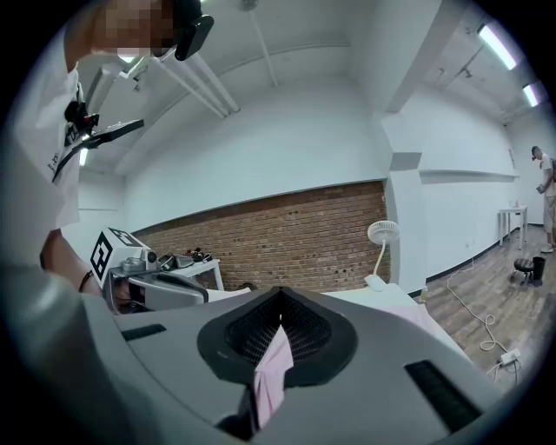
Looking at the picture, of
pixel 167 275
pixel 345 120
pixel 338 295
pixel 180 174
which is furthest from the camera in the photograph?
pixel 180 174

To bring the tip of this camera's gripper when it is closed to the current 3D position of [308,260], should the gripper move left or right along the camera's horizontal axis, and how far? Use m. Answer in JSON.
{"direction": "right", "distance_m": 0.332}

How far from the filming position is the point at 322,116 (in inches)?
49.21

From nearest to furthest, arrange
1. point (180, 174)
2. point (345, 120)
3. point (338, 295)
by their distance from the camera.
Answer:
point (338, 295) → point (345, 120) → point (180, 174)

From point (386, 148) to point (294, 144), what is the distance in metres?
0.990

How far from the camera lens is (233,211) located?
1.652 m

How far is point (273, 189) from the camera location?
1409 millimetres

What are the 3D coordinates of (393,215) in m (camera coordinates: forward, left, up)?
(1.165, -1.217, 0.097)

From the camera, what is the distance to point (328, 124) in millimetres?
1244

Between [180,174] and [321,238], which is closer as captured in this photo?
[321,238]

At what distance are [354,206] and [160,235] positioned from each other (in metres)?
3.278

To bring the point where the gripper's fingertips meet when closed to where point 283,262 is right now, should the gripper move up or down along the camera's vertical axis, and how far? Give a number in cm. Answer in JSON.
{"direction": "down", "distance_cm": 39.6}

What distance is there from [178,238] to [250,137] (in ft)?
6.408

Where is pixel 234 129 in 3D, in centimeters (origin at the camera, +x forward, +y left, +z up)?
(146.6, 61.4, 127.9)

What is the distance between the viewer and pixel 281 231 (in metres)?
1.533

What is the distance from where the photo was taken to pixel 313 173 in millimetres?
1314

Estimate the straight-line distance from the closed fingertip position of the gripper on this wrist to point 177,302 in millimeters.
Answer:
130

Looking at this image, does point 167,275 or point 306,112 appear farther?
point 306,112

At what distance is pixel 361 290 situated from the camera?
0.483 meters

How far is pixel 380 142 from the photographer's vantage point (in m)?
1.057

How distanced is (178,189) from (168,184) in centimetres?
32.8

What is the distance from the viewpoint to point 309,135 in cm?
129.6

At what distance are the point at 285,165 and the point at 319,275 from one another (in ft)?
4.359

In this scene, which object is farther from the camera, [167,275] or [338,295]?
[338,295]

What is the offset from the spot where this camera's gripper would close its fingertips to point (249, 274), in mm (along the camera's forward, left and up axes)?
(1531, 404, -598)

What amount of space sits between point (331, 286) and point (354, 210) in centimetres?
93.0

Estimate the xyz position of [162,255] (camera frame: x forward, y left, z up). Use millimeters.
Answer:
(2022, 2345, -596)
